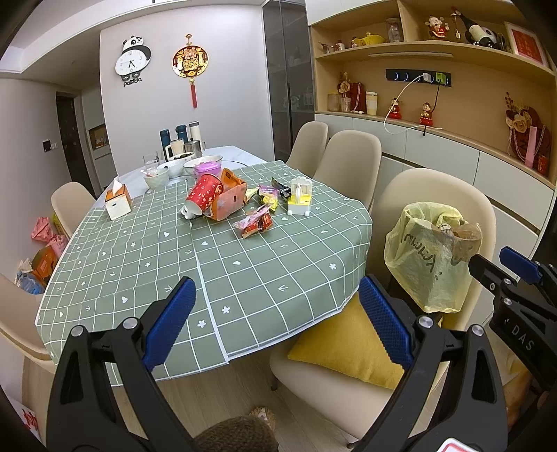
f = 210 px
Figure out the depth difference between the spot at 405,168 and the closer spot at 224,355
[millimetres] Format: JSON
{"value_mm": 721}
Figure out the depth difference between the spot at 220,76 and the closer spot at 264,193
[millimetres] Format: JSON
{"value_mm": 1176}
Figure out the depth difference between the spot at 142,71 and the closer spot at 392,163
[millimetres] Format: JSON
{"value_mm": 352}
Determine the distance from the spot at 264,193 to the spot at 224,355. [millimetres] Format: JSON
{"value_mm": 457}
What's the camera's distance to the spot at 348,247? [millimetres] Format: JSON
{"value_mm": 410}
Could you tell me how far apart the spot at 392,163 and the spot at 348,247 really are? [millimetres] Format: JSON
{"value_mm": 885}
